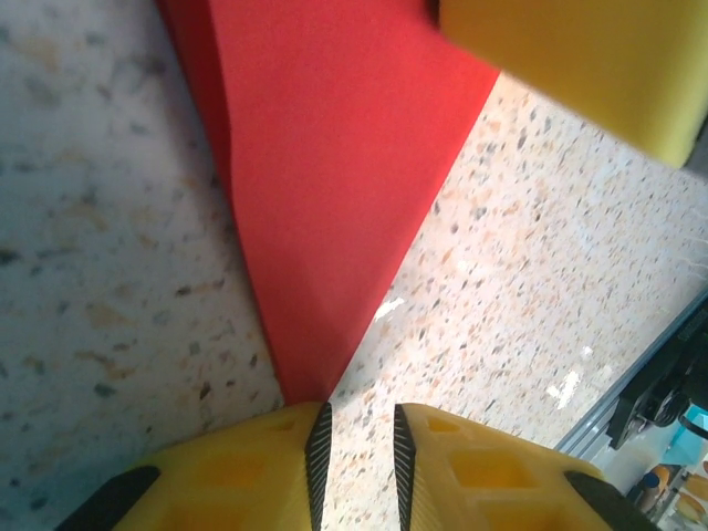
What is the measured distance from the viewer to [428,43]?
67mm

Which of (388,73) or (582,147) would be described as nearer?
(388,73)

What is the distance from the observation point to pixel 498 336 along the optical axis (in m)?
0.133

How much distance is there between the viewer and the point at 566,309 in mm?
160

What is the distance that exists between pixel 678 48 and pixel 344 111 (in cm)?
4.0

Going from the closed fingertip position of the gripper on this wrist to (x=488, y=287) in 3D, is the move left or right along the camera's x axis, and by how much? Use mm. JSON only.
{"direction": "right", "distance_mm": 35}

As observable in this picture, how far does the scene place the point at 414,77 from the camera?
2.71 inches

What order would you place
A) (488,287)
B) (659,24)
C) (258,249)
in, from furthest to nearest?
(488,287)
(258,249)
(659,24)

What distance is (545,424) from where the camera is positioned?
209mm

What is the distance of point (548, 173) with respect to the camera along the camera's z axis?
11.0cm

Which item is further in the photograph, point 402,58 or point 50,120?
point 402,58

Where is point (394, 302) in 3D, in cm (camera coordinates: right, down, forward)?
(0.9, 0.8, 9.3)

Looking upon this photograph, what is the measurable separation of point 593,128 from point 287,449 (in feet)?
0.366

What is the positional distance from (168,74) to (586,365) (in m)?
0.224

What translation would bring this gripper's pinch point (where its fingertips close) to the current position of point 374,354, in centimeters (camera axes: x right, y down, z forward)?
(0.3, -1.4, 0.3)

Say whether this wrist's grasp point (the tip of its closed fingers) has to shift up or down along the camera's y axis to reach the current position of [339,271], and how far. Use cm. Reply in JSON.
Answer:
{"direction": "up", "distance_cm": 3.3}

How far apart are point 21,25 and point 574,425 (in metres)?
0.289

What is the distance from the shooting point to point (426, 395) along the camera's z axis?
0.120 metres

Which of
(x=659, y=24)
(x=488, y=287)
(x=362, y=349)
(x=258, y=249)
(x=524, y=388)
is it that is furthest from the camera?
(x=524, y=388)

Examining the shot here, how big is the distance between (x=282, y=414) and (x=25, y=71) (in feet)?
0.210

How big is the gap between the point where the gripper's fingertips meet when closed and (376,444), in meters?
0.025

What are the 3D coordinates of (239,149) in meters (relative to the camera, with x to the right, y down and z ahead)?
(-0.015, -0.015, 0.056)

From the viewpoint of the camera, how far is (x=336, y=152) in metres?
0.066

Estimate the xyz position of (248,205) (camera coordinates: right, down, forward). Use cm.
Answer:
(-1.5, -0.8, 6.0)

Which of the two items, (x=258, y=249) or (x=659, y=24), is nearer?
(x=659, y=24)

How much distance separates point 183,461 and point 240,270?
0.098 feet

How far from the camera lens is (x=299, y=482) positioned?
0.063 meters
